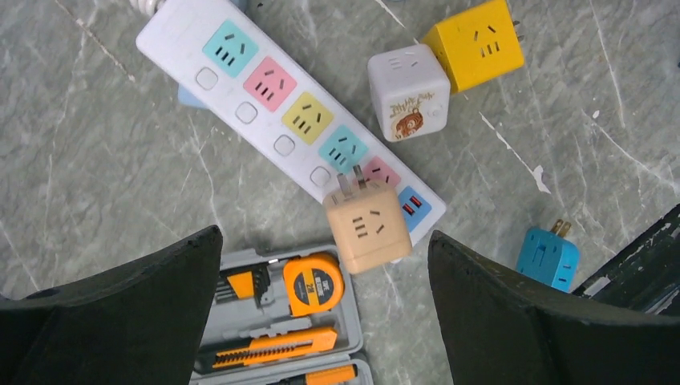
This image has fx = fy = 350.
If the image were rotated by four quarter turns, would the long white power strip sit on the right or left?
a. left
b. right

a. left

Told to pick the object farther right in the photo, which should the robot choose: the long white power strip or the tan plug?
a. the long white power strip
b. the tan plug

b. the tan plug

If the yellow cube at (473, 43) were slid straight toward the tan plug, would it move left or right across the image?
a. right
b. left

b. left

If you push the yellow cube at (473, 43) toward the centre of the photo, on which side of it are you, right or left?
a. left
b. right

b. right

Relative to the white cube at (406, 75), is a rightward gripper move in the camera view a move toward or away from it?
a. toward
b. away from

a. toward

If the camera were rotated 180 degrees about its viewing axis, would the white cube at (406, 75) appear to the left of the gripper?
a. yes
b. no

a. yes

